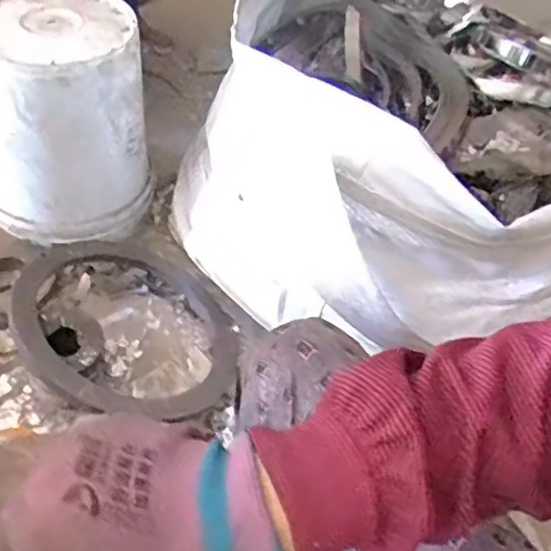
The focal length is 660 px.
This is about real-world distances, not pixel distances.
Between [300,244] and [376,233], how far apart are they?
5.15 inches

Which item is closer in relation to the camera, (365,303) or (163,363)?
(365,303)

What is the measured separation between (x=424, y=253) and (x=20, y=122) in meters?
0.621

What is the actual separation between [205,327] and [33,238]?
0.338 metres

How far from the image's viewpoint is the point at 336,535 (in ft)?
0.896

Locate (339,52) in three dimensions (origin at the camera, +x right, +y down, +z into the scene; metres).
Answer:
(0.096, -0.331, 0.975)

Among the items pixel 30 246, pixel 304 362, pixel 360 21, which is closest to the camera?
pixel 304 362

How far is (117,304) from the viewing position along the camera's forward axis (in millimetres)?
1122

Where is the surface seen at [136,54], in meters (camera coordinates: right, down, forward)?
(-0.212, -0.338, 0.979)

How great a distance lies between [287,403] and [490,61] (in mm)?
663

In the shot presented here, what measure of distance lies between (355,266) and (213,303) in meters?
0.486

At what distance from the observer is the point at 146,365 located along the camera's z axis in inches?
40.91

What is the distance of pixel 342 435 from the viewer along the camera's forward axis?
0.955 ft

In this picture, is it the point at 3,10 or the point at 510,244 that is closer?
the point at 510,244

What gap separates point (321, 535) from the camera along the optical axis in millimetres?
273

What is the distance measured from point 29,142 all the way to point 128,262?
25.6 cm

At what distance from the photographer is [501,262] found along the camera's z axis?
0.781 metres

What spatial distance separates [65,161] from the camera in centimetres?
103.5

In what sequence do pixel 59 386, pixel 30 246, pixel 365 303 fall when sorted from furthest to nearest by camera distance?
pixel 30 246, pixel 59 386, pixel 365 303

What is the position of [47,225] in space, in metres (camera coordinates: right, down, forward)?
(-0.386, -0.085, 1.095)

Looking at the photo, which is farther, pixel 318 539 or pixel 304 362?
pixel 304 362

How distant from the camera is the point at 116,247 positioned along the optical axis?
1078 millimetres

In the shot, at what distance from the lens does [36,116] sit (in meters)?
0.957
